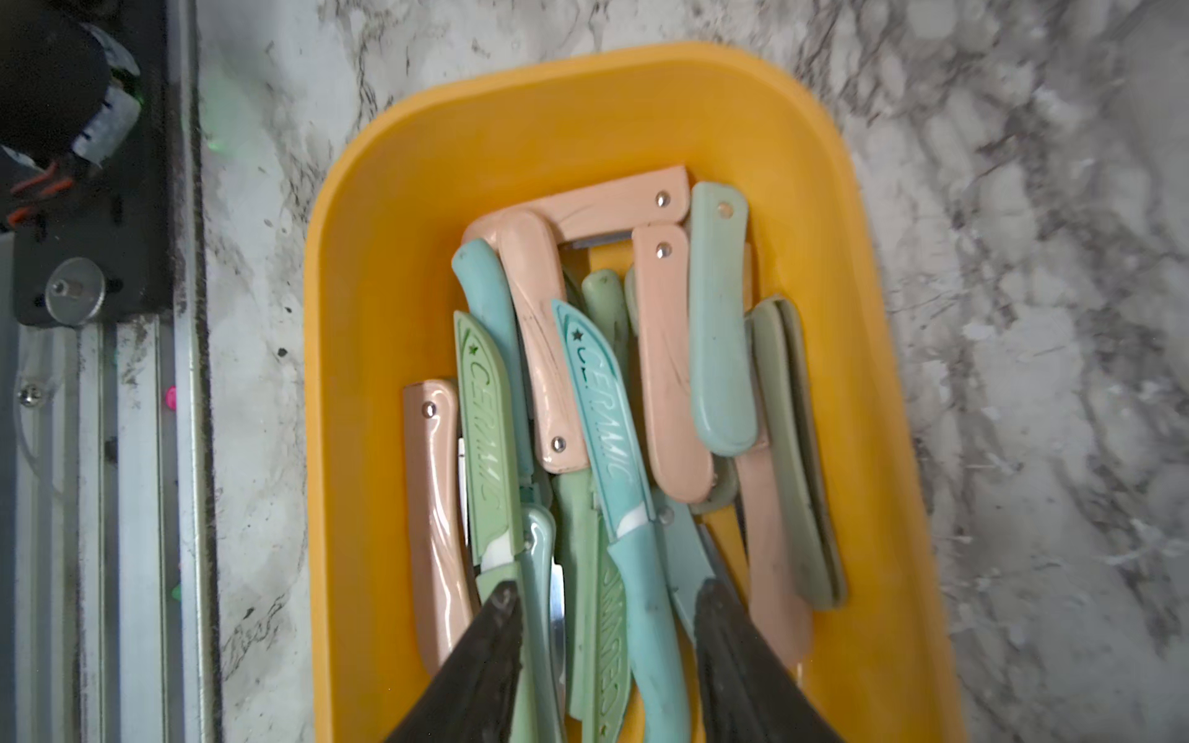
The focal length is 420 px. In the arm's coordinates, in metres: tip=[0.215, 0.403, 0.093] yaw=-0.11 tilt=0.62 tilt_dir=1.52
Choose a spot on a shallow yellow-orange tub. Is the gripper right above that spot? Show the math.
Shallow yellow-orange tub: at (489, 143)
Going straight down, the gripper lands at: (605, 545)
Offset right in the image: about -0.042 m
Offset up in the image: about 0.130 m
Image right, in the arm's axes = (cos(yaw), sin(yaw)) = (cos(-0.11), sin(-0.11)) = (0.994, -0.110)
Image up, in the arm's axes = (-sin(yaw), cos(yaw)) = (0.110, 0.994)
Move = offset right * image right + offset up * image up = -0.042 * (0.994, -0.110) + 0.130 * (0.110, 0.994) = (-0.027, 0.134) m
Target = tip + move = (0.215, 0.403) + (-0.027, 0.134) = (0.188, 0.537) m
Length of the move = sqrt((-0.027)^2 + 0.134^2) = 0.137 m
Lined up (within 0.02 m)? 0.137 >= 0.02, so no
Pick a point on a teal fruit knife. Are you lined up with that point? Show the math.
Teal fruit knife: at (613, 447)
Going straight down, the gripper lands at: (605, 545)
Offset right in the image: about 0.002 m
Offset up in the image: about 0.033 m
Image right, in the arm's axes = (cos(yaw), sin(yaw)) = (cos(-0.11), sin(-0.11)) = (0.994, -0.110)
Image up, in the arm's axes = (-sin(yaw), cos(yaw)) = (0.110, 0.994)
Move = offset right * image right + offset up * image up = 0.002 * (0.994, -0.110) + 0.033 * (0.110, 0.994) = (0.006, 0.033) m
Target = tip + move = (0.215, 0.403) + (0.006, 0.033) = (0.221, 0.436) m
Length of the move = sqrt(0.006^2 + 0.033^2) = 0.034 m
Lined up (within 0.02 m)? 0.034 >= 0.02, so no
